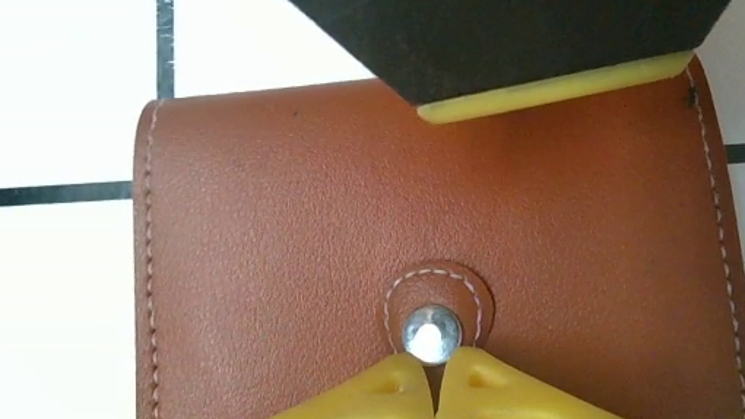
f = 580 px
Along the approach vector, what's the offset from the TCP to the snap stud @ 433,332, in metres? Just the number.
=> 0.008
